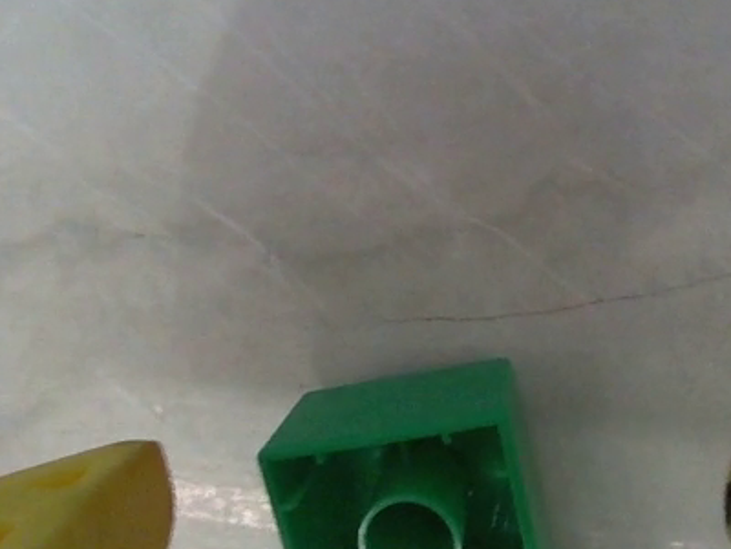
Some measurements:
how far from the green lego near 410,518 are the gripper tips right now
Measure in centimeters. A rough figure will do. Approximately 1 centimetre.
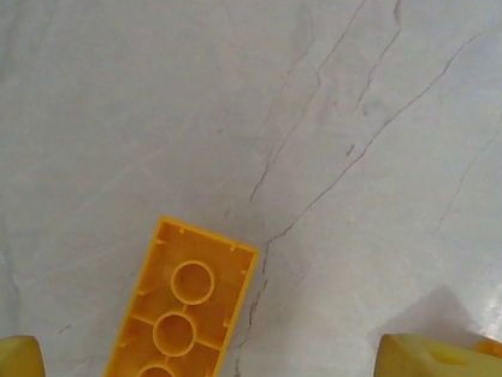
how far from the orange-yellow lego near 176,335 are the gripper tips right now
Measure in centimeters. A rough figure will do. Approximately 5 centimetres.
